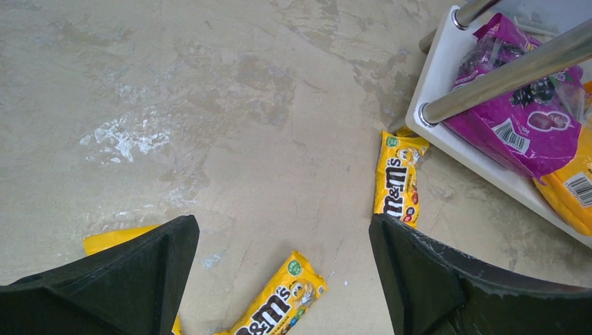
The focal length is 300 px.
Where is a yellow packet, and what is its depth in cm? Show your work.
Position in the image: (403, 149)
Edge pixels: (376, 172), (416, 178)
Size in the image = sqrt((416 - 376)^2 + (178 - 172)^2) = 40 px
True size ≈ 4.9 cm
Distance = focal length * true size / size in the image = 300 * 4.9 / 40 = 36.8 cm
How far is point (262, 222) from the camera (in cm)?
32.9
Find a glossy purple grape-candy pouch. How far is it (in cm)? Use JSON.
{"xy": [521, 127], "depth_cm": 33.4}
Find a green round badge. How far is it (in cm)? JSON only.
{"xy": [294, 269], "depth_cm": 30.7}
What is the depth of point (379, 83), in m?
0.418
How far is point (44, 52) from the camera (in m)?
0.288
